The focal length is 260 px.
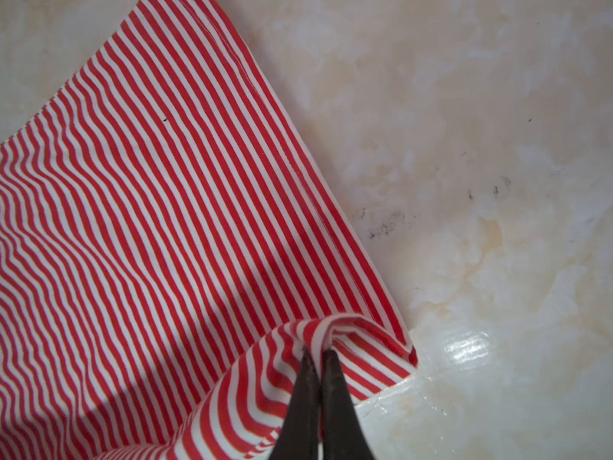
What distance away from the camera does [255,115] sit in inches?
7.00

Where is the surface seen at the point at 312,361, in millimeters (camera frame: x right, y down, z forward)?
(2, 41, 88)

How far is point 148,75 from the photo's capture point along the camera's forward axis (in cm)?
19.5

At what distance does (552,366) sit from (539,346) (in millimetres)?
13

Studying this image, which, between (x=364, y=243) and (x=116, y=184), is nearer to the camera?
(x=364, y=243)

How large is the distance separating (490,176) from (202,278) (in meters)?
0.201

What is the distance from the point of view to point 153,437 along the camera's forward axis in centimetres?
19.8

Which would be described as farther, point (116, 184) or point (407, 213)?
point (116, 184)

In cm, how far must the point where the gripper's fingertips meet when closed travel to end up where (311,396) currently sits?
2.4

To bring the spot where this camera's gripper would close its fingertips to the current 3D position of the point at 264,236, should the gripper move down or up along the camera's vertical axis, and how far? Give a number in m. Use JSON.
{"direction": "up", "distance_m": 0.043}

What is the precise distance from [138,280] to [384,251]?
0.180 m

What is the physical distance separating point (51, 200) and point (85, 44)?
0.120m

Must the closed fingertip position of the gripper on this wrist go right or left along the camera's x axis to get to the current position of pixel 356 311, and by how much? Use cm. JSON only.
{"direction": "right", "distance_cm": 2.8}

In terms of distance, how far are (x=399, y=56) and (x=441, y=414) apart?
0.217 metres

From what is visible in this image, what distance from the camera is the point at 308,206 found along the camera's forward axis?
0.172 m

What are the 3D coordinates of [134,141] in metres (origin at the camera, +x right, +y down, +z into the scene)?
(-0.127, -0.062, 0.197)

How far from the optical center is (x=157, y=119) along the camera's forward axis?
0.637 ft

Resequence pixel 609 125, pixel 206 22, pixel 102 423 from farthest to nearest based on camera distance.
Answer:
pixel 102 423 > pixel 206 22 > pixel 609 125

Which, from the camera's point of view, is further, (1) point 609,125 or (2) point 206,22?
(2) point 206,22

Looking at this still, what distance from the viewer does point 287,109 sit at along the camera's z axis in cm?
17.8

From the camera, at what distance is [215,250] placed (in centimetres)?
18.5

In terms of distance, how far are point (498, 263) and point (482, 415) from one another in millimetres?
88

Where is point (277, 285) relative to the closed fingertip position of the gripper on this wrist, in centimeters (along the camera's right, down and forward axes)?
(-2.3, -1.2, 8.1)

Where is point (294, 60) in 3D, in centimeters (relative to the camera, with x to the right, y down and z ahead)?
(-0.8, -11.1, 17.7)

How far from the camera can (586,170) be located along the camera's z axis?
0.142m

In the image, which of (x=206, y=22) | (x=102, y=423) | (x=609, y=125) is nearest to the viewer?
(x=609, y=125)

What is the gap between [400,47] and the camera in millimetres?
162
